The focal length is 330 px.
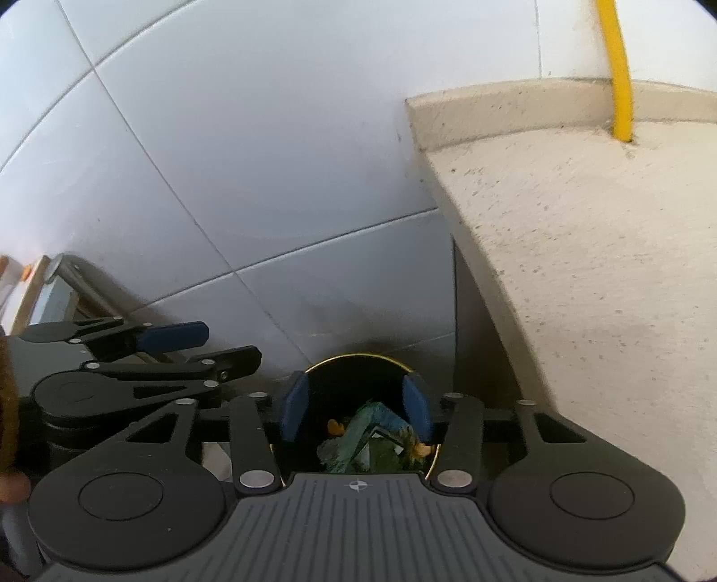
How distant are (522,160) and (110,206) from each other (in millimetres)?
340

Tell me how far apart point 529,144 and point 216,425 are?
10.29 inches

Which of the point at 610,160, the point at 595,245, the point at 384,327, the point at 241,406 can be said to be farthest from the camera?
the point at 384,327

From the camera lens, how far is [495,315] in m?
0.175

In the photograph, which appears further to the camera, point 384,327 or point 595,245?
point 384,327

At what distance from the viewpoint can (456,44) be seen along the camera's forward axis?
17.7 cm

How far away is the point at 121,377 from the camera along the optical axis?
0.396 feet

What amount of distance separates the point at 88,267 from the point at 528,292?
39.6cm

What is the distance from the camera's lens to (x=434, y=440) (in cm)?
8.6

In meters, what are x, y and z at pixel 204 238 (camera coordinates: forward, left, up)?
(0.286, 0.143, 0.059)

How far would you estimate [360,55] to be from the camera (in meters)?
0.182

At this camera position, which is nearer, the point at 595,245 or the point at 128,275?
the point at 595,245

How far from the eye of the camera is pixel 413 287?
1.266 ft

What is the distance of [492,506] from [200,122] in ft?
0.869

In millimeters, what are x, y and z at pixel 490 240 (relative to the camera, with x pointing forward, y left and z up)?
(170, -72, 33)

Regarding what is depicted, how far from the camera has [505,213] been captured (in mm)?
178

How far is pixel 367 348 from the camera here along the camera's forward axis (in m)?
0.483

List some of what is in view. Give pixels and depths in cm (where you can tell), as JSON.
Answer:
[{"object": "speckled beige stone table", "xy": [583, 269], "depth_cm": 14.4}, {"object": "yellow pipe", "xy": [619, 67]}]
